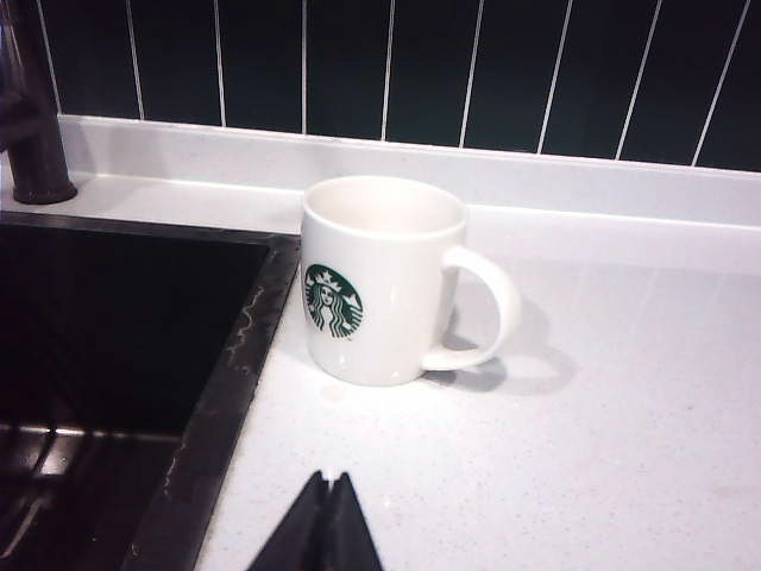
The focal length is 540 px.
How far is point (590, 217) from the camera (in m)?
0.551
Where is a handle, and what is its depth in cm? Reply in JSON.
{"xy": [442, 359], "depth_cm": 28.4}
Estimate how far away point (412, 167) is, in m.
0.530
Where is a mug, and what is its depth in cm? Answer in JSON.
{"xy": [384, 252], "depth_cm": 24.5}
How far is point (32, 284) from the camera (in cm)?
43.0
